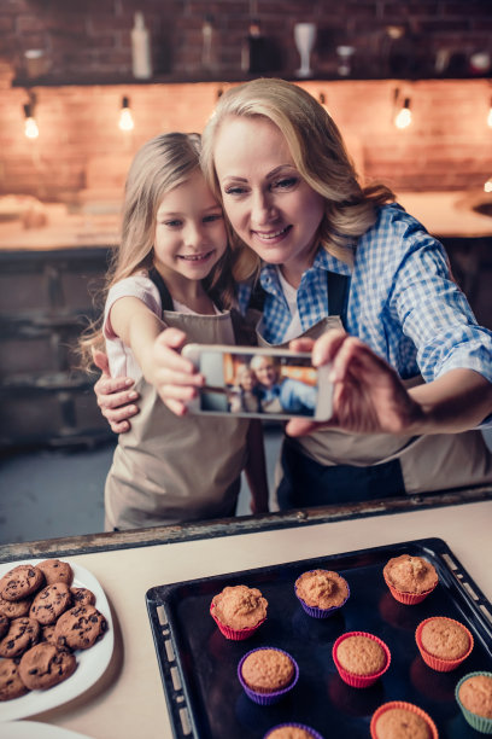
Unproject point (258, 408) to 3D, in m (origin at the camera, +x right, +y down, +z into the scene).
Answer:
(0.02, 0.05, 0.75)

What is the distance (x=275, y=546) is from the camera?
103 centimetres

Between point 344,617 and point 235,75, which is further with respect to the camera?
point 235,75

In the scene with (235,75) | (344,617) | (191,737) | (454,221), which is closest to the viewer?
(191,737)

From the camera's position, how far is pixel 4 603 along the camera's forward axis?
872 mm

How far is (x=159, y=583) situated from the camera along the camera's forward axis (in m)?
0.95

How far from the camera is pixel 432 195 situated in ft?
10.1

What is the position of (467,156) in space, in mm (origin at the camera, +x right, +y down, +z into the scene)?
(1238, -1191, 3221)

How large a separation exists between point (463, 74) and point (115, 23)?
5.82 ft

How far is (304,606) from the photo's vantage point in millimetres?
895

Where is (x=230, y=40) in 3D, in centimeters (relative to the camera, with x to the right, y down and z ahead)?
(-8, -166, 291)

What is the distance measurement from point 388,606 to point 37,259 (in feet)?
6.49

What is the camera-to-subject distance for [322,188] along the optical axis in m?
1.06

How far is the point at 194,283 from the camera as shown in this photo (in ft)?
3.81

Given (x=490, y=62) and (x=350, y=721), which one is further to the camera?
(x=490, y=62)

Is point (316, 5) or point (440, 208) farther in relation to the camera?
point (316, 5)

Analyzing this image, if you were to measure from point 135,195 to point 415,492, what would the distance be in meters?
0.86

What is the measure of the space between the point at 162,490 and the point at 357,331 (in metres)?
0.52

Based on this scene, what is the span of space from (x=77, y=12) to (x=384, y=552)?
9.47ft

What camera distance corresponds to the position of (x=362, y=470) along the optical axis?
1281mm

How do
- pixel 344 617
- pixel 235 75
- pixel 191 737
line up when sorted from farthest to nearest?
pixel 235 75
pixel 344 617
pixel 191 737

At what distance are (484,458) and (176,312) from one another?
0.75 metres

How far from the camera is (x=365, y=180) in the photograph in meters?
1.22
